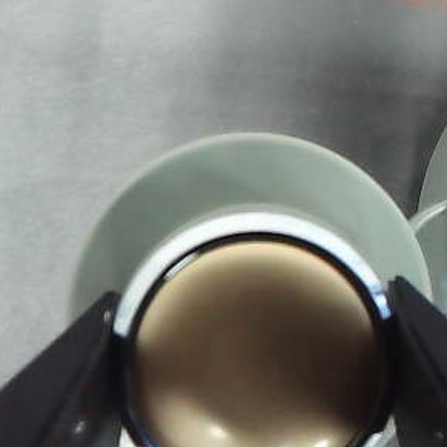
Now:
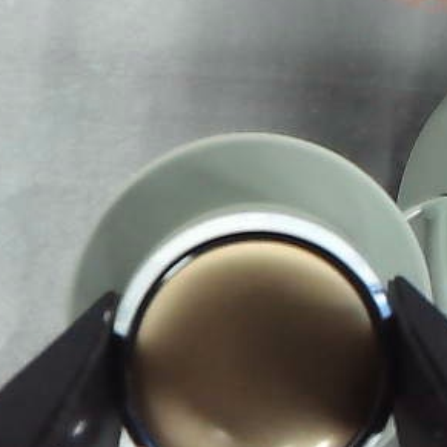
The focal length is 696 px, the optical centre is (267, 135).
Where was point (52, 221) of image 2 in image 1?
[75, 214]
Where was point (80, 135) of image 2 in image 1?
[103, 128]
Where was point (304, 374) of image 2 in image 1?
moved
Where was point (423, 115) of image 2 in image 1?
out of view
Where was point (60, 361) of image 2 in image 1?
on the gripper
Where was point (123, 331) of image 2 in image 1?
on the gripper
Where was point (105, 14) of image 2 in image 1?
[128, 8]
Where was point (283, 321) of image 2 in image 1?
moved
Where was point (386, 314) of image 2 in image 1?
on the gripper
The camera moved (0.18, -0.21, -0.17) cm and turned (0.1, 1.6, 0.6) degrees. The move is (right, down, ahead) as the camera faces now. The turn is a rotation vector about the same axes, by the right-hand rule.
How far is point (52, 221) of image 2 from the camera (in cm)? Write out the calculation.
In image 1: (75, 214)
Lens distortion: small
Without the rotation = (75, 214) rotated by (-0.1, -1.6, -0.6) degrees = (55, 218)
Shift in x = 55 - 52 = 3 px, too small to triangulate
Depth ≈ 41.9 cm
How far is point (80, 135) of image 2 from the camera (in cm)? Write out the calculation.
In image 1: (103, 128)
Lens distortion: small
Without the rotation = (103, 128) rotated by (-0.1, -1.6, -0.6) degrees = (82, 131)
Shift in y = 131 - 135 = -4 px, too small to triangulate
Depth ≈ 42.9 cm
